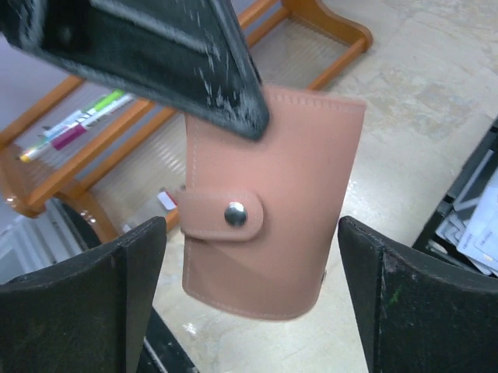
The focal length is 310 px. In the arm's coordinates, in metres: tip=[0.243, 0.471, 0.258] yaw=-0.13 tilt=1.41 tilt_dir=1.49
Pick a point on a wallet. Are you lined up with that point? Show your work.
Wallet: at (260, 202)
Spot straight below the gripper: (251, 223)
Error right in the picture ≈ 0.011 m
Error up in the picture ≈ -0.003 m
Picture right, in the arm's axes = (cos(yaw), sin(yaw)) = (cos(-0.13), sin(-0.13)) = (0.992, -0.130)
Picture up, in the arm's axes = (-sin(yaw), cos(yaw)) = (0.130, 0.992)
Move = error right × picture right + error up × picture up = 0.011 × (0.992, -0.130) + (-0.003) × (0.130, 0.992) = (0.011, -0.004) m
Goal = tip + move = (0.243, 0.471) + (0.011, -0.004) = (0.254, 0.467) m
Distance to move = √(0.011² + (-0.004)²) = 0.012 m
Lined up (within 0.02 m)? 0.012 < 0.02, so yes
